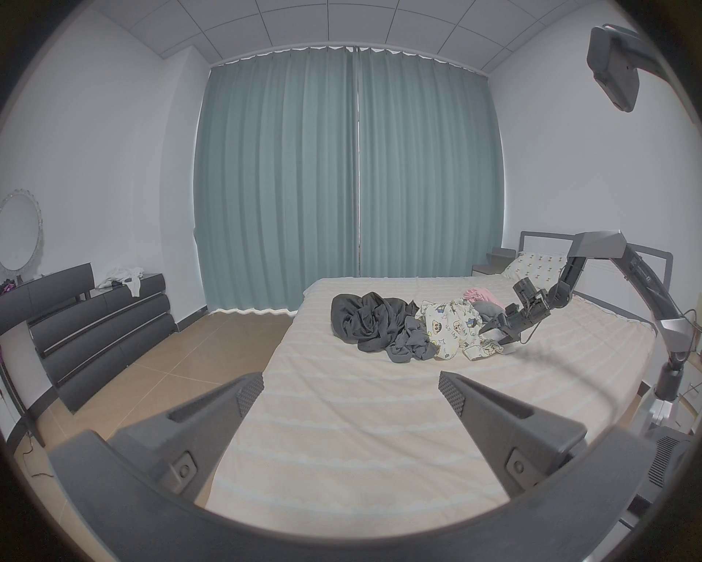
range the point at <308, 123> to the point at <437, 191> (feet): 5
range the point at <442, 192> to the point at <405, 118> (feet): 3
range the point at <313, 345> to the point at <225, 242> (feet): 5
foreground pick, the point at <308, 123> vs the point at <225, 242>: point at <308, 123>
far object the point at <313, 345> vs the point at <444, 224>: point at <444, 224>
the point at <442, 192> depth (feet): 5
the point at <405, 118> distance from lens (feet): 5
